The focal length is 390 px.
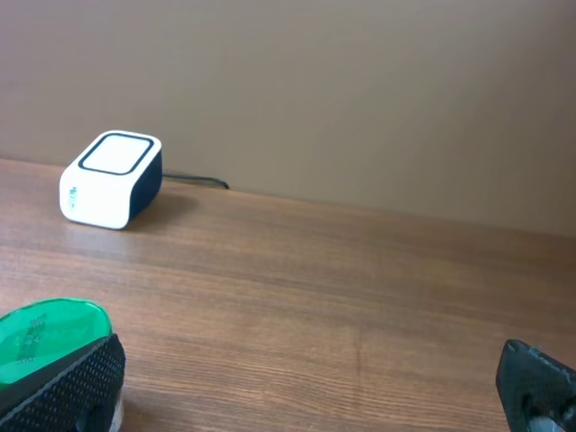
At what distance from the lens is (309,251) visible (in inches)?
19.37

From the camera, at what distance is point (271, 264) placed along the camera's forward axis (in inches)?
18.04

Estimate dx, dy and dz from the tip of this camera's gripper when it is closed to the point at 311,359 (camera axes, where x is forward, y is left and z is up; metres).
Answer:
(0.239, -0.015, -0.088)

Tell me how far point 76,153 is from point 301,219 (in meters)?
0.380

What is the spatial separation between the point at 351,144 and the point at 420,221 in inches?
6.54

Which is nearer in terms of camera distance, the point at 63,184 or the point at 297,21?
the point at 63,184

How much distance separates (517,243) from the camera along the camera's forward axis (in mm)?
581

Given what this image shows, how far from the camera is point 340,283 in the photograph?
17.22 inches

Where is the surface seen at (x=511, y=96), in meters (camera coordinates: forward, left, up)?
(0.537, -0.322, 0.172)

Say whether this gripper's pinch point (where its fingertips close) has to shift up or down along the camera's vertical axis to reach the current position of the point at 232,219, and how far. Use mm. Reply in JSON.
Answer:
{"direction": "up", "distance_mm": 30}

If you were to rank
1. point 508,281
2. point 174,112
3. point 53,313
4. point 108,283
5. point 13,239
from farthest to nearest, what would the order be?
point 174,112
point 508,281
point 13,239
point 108,283
point 53,313

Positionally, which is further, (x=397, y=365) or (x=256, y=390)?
(x=397, y=365)

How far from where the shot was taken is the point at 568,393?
0.067 m

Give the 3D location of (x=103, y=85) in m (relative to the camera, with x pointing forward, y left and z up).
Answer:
(0.586, 0.270, 0.192)

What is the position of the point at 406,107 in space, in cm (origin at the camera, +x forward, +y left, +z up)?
(55.8, -17.3, 15.9)

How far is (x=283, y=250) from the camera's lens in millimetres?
489

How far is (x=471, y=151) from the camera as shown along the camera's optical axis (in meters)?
0.578

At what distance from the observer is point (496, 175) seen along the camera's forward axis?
0.591 meters

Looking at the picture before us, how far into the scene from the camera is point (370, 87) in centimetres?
55.1

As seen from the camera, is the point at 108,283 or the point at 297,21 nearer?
the point at 108,283

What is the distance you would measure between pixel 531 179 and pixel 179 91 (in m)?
0.556

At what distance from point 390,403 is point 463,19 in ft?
1.577

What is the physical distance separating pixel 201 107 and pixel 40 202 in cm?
25.0

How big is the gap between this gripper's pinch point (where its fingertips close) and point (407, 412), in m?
0.248

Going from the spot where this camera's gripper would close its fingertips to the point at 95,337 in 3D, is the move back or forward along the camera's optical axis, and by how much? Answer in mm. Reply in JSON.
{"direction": "forward", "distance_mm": 130}

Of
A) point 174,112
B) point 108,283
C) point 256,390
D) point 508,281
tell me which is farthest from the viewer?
point 174,112

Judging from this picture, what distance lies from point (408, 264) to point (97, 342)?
1.474ft
